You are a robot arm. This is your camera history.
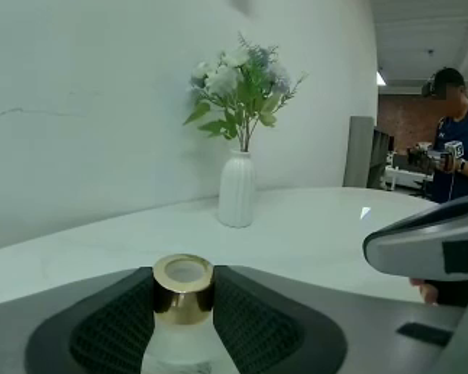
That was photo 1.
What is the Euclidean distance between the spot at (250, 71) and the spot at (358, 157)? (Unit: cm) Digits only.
109.4

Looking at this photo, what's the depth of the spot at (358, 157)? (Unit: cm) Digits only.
119.1

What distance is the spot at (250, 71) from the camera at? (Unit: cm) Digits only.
32.3

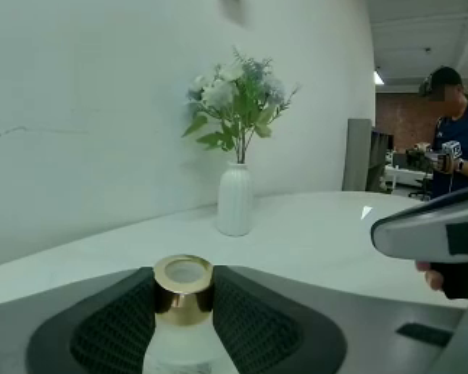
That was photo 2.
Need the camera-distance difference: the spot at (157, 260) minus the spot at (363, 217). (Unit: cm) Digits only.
-21.6

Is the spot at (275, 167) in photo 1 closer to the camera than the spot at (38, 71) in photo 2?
no

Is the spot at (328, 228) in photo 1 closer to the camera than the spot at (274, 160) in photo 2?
yes

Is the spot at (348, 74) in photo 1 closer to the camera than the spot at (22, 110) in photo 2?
no

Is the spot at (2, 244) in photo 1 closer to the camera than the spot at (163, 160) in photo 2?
yes

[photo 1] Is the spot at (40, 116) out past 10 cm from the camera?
yes

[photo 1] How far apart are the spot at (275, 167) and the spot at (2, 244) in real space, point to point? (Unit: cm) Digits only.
67.3

